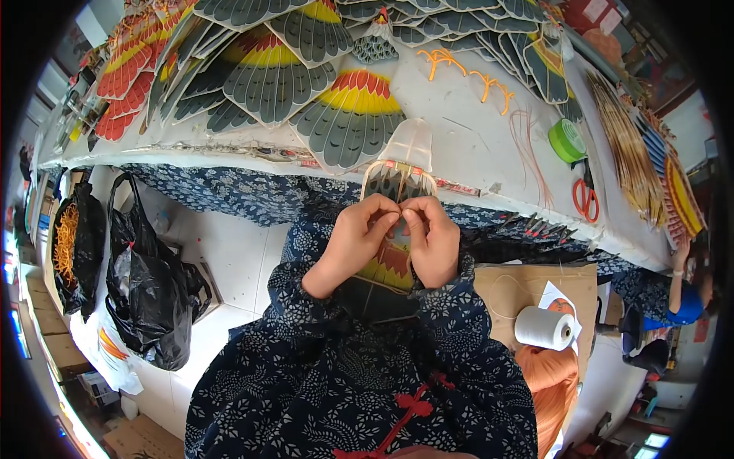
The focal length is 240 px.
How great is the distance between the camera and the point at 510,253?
2.911 ft

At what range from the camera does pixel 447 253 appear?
10.50 inches

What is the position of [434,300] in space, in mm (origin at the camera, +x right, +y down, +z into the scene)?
(79, 78, 268)

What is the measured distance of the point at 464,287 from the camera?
0.273 meters

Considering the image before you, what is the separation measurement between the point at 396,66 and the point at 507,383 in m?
0.612

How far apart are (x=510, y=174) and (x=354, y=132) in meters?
0.294

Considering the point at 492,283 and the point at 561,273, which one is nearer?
the point at 492,283

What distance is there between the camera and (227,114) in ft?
1.125

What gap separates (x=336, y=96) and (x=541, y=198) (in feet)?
1.429

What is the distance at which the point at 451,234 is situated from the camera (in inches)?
10.39

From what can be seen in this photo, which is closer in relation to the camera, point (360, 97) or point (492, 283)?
point (360, 97)

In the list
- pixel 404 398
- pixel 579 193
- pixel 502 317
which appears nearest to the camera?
pixel 404 398

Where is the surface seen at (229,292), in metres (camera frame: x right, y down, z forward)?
(-0.744, 0.308, 1.086)

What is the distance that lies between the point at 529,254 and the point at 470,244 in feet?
0.814

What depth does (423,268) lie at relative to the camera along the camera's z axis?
0.920 ft

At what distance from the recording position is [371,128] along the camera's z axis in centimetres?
35.2

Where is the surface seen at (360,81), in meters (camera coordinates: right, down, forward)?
(-0.013, -0.268, 0.353)

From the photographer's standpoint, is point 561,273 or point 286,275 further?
point 561,273

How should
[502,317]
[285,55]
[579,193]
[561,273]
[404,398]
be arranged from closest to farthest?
[404,398], [285,55], [579,193], [502,317], [561,273]

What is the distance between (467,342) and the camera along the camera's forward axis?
0.931ft

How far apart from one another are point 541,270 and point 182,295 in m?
1.247

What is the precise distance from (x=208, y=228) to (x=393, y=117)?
125.9cm

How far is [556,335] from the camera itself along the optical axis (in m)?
0.396
